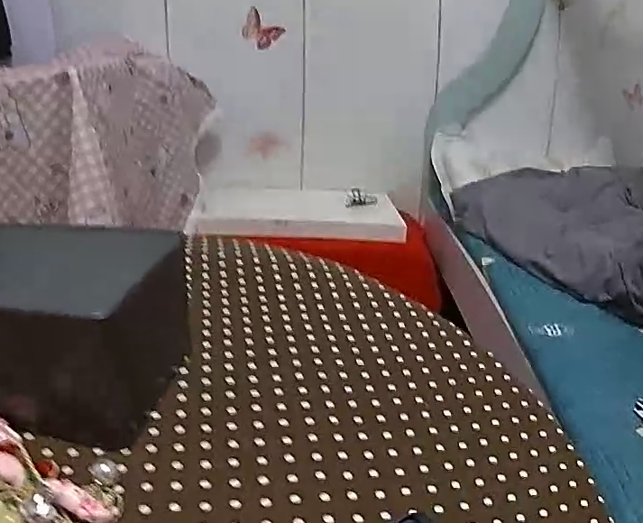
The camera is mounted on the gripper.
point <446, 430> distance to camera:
250 mm
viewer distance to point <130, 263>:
236 mm
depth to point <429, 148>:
1621 mm
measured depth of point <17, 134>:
874 mm
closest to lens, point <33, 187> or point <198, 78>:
Point <33, 187>
